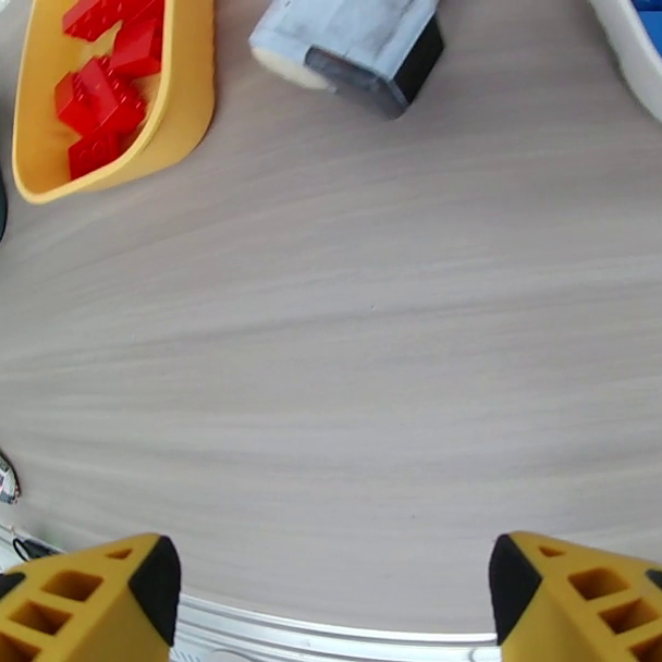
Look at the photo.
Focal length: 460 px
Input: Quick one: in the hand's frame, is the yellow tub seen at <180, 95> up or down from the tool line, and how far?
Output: 10.4 centimeters up
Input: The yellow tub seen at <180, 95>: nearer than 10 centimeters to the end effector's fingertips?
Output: no
